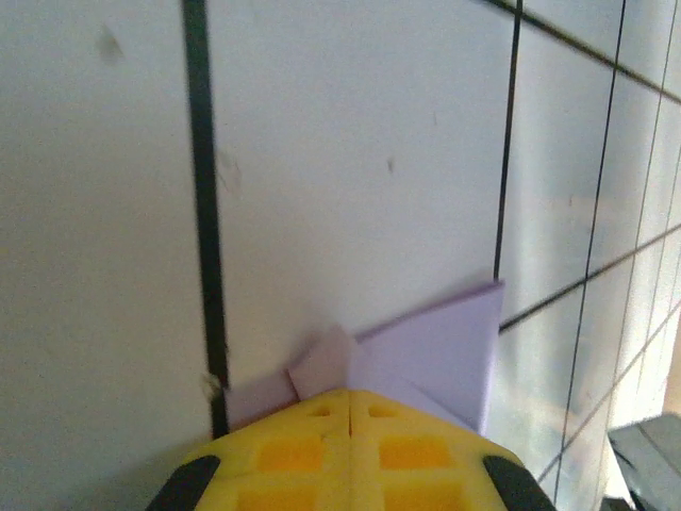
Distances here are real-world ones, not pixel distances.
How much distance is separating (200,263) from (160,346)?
1.4 cm

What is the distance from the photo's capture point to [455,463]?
0.063m

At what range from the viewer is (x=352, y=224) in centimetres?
8.8

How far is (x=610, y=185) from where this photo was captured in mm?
213

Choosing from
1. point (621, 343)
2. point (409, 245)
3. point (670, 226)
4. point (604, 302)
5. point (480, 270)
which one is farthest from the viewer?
point (670, 226)

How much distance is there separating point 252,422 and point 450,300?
6.7 cm

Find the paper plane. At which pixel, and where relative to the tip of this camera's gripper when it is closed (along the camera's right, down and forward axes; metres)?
(436, 346), offset (0.026, -0.010, 0.022)

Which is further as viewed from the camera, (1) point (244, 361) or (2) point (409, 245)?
(2) point (409, 245)

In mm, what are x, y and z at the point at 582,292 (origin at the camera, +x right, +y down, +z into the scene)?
(123, 17, 210)

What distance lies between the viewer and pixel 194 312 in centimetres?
6.7

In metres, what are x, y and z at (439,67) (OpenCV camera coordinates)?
(0.024, -0.045, 0.100)

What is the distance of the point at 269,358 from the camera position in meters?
0.079

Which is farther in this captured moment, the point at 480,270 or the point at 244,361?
the point at 480,270

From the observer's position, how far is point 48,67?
4.9cm

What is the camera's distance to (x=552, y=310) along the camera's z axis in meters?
0.183

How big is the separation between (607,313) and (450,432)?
231mm

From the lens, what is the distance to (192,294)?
0.066 metres
